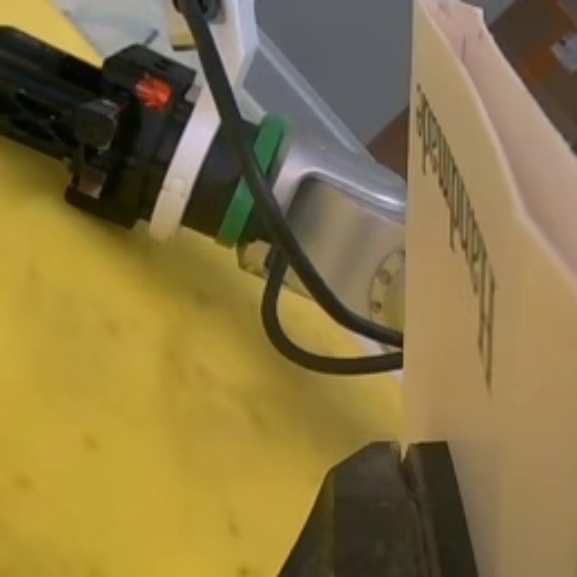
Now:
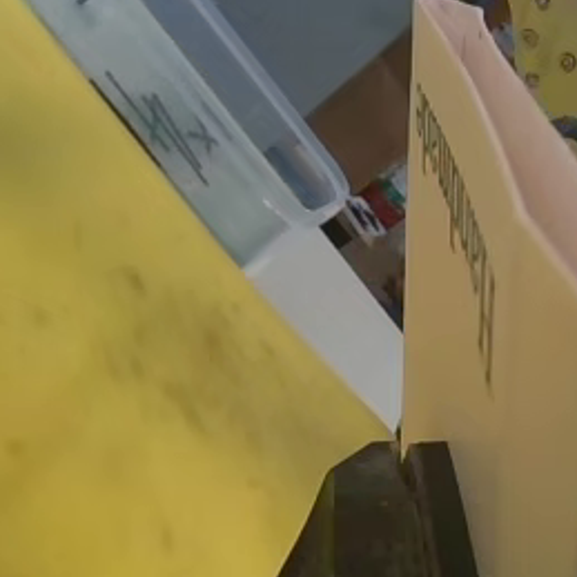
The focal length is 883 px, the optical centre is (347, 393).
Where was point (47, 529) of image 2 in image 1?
[122, 515]
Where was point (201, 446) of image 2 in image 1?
[265, 445]
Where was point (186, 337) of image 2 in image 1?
[248, 345]
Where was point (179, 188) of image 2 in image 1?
hidden
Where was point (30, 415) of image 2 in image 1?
[104, 415]
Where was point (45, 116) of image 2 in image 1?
hidden
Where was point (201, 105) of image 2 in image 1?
hidden
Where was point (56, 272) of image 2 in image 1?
[126, 288]
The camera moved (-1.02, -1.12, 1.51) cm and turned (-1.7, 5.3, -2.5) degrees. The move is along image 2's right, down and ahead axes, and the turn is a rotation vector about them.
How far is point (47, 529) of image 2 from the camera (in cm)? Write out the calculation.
Match in image 1: (122, 515)
Lens distortion: small
Corrected for the turn = (122, 515) rotated by (1.7, -5.3, 2.5) degrees = (29, 480)
Disparity in y = 480 - 529 = -49 px
Pixels from centre = 480 - 393 = 87 px
Depth = (focal length * move down - pixels from centre * move ahead) / disparity = (883 * (-1.12) - 87 * 1.51) / (-49) = (-988.96 - 131.37) / (-49) = -1120.33 / (-49) = 22.9 cm
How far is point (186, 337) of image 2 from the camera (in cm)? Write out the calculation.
Match in image 1: (248, 345)
Lens distortion: small
Corrected for the turn = (248, 345) rotated by (1.7, -5.3, 2.5) degrees = (167, 312)
Disparity in y = 312 - 337 = -25 px
Pixels from centre = 312 - 393 = -81 px
Depth = (focal length * move down - pixels from centre * move ahead) / disparity = (883 * (-1.12) - (-81) * 1.51) / (-25) = (-988.96 - (-122.31)) / (-25) = -866.65 / (-25) = 34.7 cm
